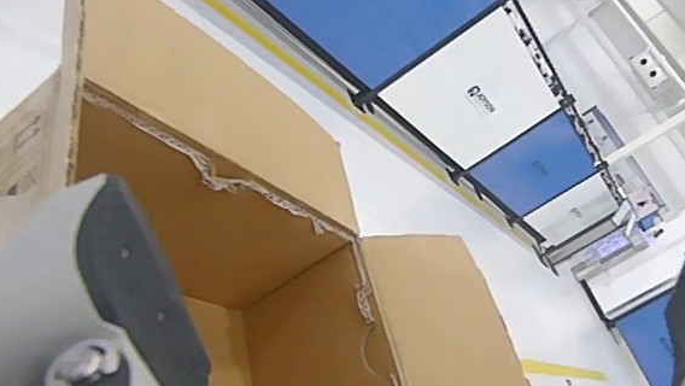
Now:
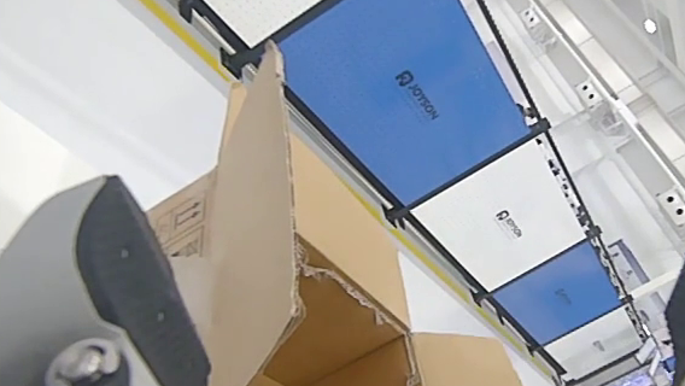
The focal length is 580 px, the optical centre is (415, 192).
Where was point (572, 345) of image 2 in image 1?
[550, 214]
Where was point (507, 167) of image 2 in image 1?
[475, 39]
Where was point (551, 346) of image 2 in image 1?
[530, 217]
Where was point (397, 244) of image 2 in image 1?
[360, 134]
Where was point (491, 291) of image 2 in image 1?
[467, 168]
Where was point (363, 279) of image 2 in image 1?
[292, 187]
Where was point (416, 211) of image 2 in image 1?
[384, 94]
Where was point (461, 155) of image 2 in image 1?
[425, 31]
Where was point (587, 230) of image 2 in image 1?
[561, 100]
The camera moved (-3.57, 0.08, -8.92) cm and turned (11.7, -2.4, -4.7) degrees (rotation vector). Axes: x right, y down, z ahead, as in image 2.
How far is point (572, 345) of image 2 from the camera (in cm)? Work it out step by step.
In image 1: (550, 214)
Lens distortion: small
With the camera's turn undone = (550, 214) rotated by (-11.7, 2.4, 4.7) degrees = (573, 349)
Disparity in y = 349 - 345 = 4 px, too small to triangulate
Estimated depth ≈ 563.0 cm
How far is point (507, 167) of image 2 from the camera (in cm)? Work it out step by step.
In image 1: (475, 39)
Lens distortion: small
With the camera's turn undone = (475, 39) rotated by (-11.7, 2.4, 4.7) degrees = (505, 166)
Disparity in x = 505 - 507 = -2 px, too small to triangulate
Estimated depth ≈ 380.3 cm
